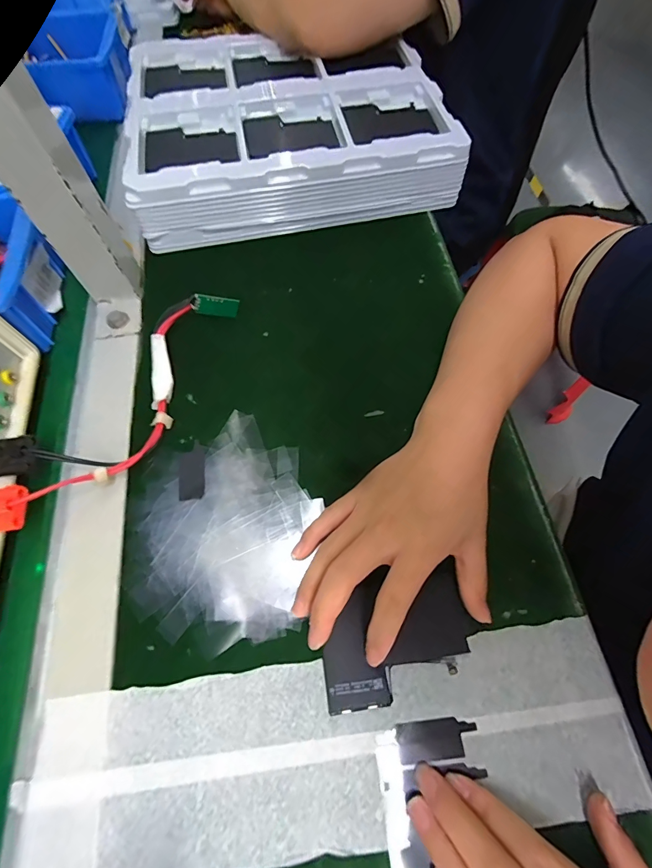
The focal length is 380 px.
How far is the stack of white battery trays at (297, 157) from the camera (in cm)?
41.2
